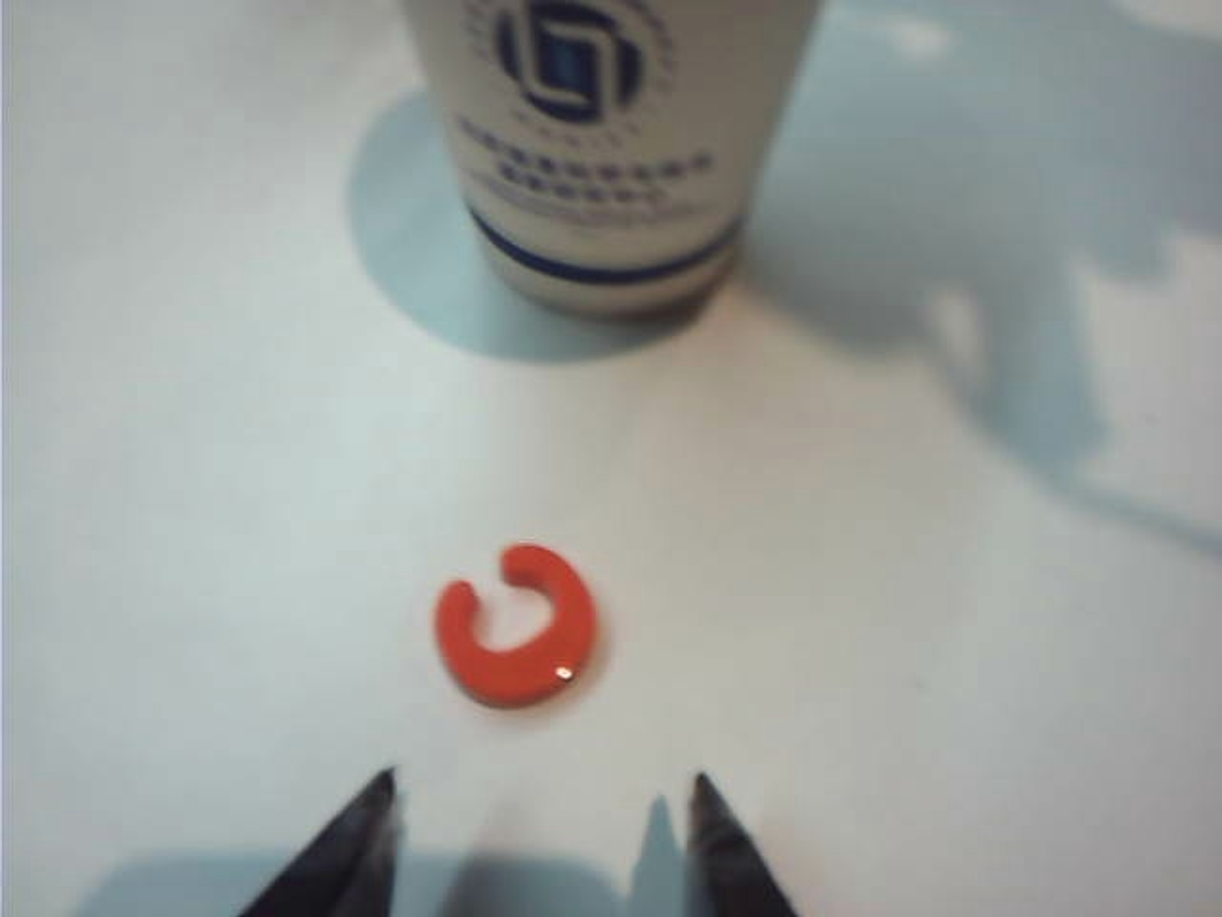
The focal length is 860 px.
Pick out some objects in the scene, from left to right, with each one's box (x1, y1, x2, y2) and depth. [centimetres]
white paper cup: [409, 0, 821, 313]; 11.8 cm
red C-shaped ring: [435, 544, 596, 707]; 12.5 cm

